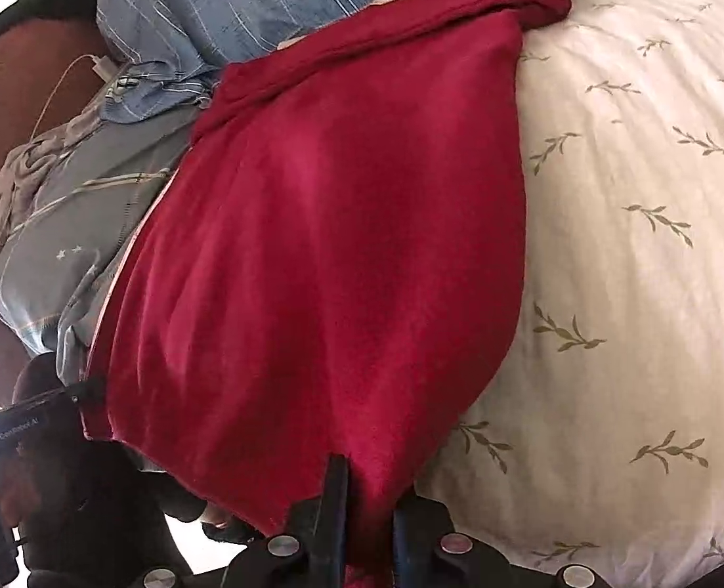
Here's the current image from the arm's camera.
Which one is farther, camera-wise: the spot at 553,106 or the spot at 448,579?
spot at 553,106
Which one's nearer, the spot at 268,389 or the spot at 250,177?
spot at 268,389
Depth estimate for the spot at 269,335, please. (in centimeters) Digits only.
17.0
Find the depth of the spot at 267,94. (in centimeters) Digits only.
33.9
